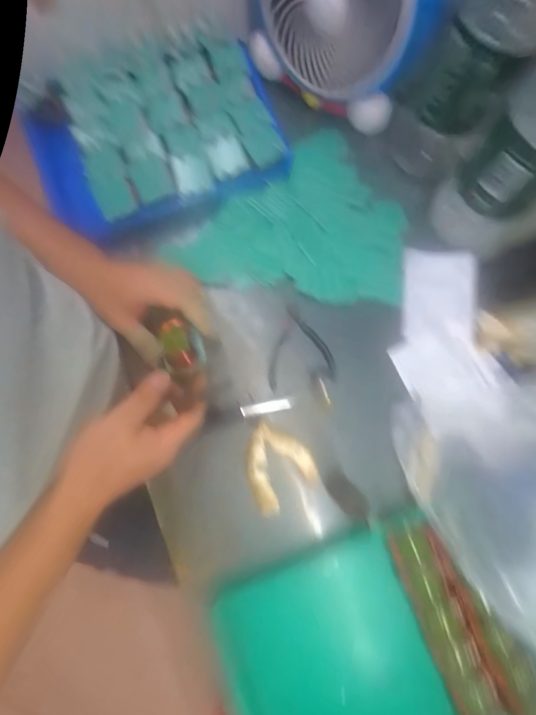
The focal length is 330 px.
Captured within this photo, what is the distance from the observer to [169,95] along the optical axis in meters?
0.444

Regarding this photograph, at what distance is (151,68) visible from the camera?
0.437m

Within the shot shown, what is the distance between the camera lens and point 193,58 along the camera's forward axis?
1.469 ft

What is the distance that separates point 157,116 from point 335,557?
2.120 feet

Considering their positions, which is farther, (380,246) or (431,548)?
(380,246)

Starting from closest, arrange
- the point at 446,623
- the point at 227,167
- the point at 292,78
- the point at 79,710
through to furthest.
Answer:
the point at 446,623
the point at 227,167
the point at 292,78
the point at 79,710

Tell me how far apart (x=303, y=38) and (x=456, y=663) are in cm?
72.4

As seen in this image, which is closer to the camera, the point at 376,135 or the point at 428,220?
the point at 428,220

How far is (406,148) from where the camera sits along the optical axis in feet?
1.664

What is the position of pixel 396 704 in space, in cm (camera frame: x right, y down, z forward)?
(15.0, 40.4, 38.7)

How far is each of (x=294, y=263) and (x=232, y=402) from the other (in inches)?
8.08

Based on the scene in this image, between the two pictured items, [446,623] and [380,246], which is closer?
[446,623]

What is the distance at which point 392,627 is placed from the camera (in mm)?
423

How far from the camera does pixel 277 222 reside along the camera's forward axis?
1.489 ft

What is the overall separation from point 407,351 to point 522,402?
0.136 m

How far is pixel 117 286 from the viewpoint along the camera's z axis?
14.45 inches

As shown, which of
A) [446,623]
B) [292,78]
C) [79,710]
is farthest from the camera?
[79,710]

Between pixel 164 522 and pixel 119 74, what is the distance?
1.920ft

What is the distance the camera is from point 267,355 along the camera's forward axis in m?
0.445

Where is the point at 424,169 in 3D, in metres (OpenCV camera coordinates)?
(0.248, -0.297, 0.527)

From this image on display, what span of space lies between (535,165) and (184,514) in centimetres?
53.9

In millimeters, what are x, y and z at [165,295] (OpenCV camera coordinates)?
(-115, -69, 371)

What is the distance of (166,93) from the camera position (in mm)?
444
